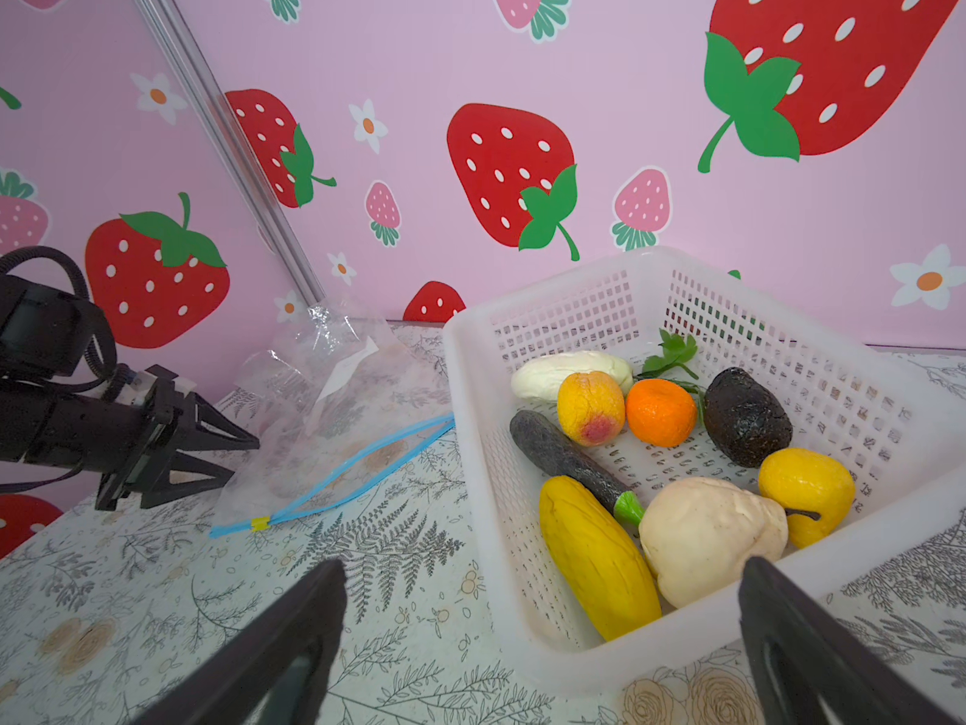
Input: Which side of the frame, left or right, is free of the white basket at (917, 444)?
Output: Left
Input: Sorting detections by x descending, would the white basket at (917, 444) come before or after an object sitting exactly at the image centre?
Output: Before
